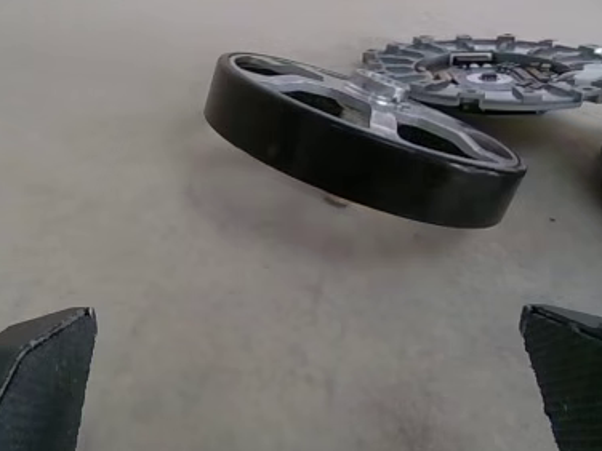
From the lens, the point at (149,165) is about 181 mm away.
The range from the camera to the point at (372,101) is 161 mm.
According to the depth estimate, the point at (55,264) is 141 mm from the camera.
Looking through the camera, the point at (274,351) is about 134 mm away.
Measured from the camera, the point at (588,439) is 84 mm away.
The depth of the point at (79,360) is 86 mm.
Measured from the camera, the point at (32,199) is 158 mm away.
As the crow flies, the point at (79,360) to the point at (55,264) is 61 mm.
